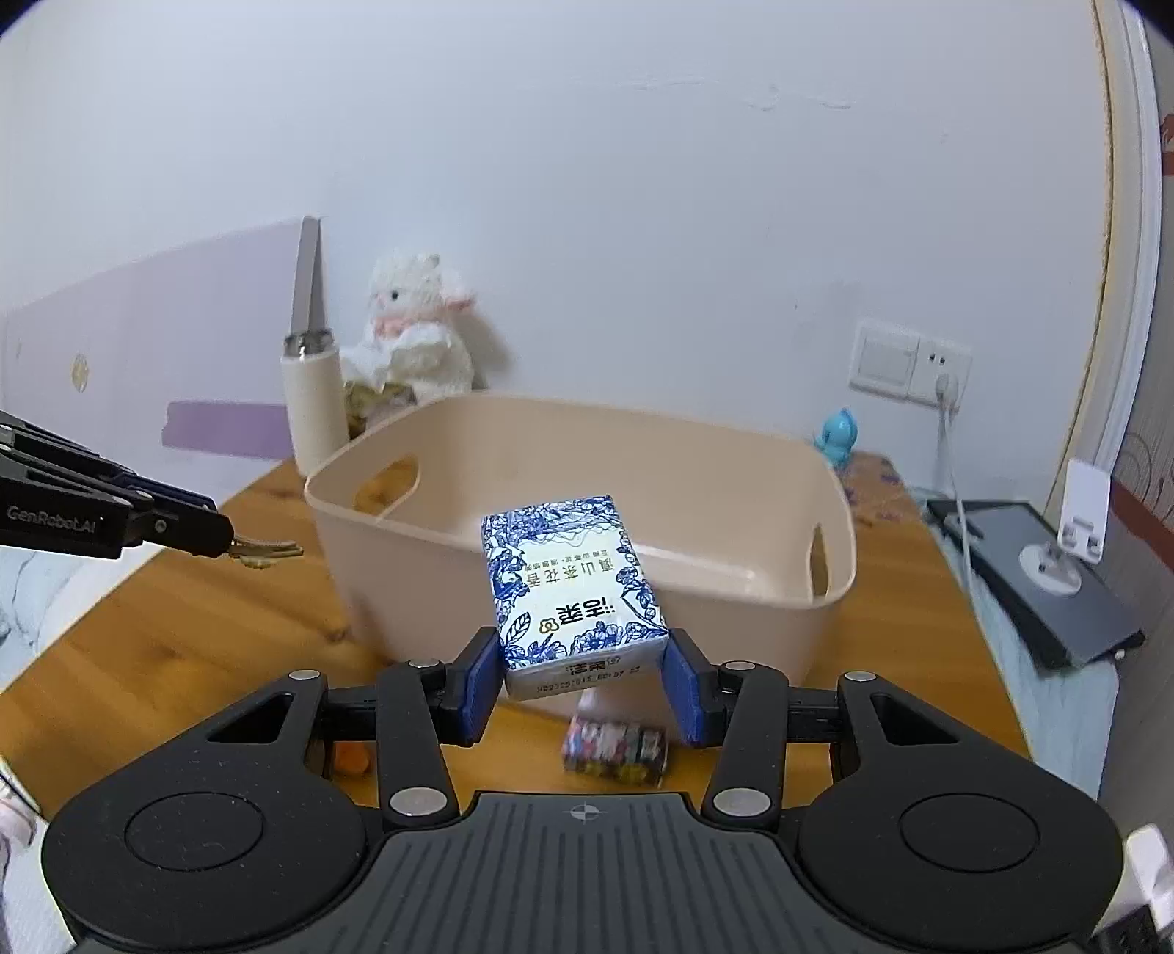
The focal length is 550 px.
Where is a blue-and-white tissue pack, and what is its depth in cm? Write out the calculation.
Pixel: (580, 621)
Edges: (495, 608), (647, 582)
Span in pixels = √((647 - 495)² + (608 - 582)²) = 154 px
Real span ≈ 4.1 cm
Distance from the camera = focal length · real span / span in pixels = 550 · 4.1 / 154 = 14.6 cm
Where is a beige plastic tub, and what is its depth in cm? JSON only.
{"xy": [739, 521], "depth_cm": 40.5}
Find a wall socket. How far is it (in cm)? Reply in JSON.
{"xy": [939, 356], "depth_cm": 59.6}
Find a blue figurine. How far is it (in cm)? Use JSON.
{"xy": [837, 435], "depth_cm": 60.4}
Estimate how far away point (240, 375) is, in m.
0.740
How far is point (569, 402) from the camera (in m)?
0.410
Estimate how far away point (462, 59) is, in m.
0.532
